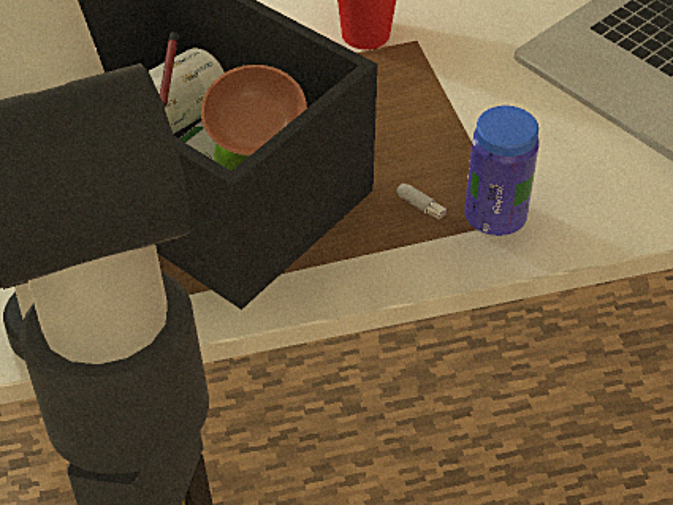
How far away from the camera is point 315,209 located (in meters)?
1.291

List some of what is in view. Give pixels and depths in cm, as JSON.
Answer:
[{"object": "jar", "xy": [501, 170], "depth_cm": 125.8}, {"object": "plug", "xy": [420, 201], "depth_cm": 134.6}]

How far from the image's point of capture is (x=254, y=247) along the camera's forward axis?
123.0 cm

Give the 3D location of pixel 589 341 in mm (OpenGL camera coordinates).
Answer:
(437, -152, -2389)

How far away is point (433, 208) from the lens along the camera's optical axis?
4.405 ft

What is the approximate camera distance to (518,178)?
126.8 centimetres

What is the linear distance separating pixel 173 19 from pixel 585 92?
0.443 meters

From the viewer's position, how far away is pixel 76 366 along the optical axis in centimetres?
49.6

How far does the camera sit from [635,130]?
4.649 feet

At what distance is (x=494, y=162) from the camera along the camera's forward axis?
1.253 meters

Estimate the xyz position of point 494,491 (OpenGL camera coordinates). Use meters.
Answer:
(0.250, -0.379, -2.192)

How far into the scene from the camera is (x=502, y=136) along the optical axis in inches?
49.04
